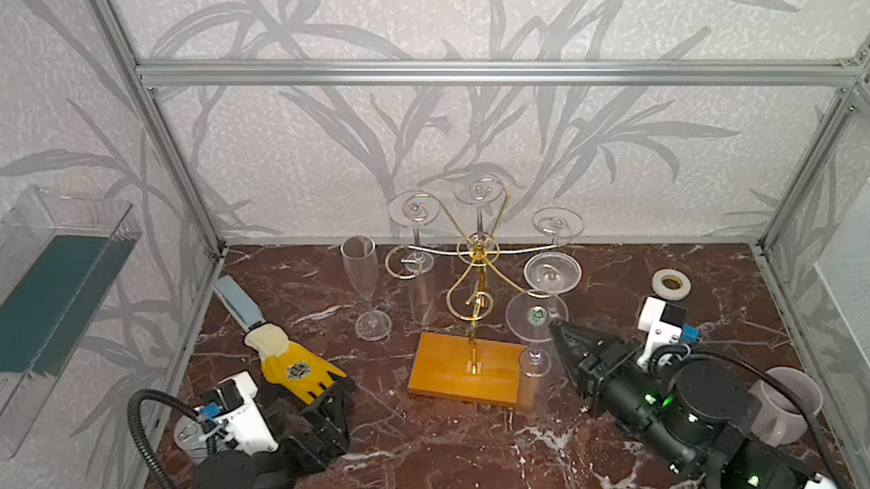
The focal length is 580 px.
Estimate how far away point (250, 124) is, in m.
1.06
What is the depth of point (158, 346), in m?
1.07
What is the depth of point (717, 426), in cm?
49.5
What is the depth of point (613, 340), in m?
0.62
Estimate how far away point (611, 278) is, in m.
1.19
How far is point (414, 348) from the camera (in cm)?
104.6
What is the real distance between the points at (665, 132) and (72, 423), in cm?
109.3
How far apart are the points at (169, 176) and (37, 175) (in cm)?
32.8
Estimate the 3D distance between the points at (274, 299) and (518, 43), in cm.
65.4
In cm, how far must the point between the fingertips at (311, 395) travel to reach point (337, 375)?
27.6
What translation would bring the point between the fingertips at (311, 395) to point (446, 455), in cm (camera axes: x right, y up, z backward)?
16.3, -13.4, -20.8
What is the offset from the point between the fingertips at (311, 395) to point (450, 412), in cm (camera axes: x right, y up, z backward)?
16.8, -7.4, -25.1
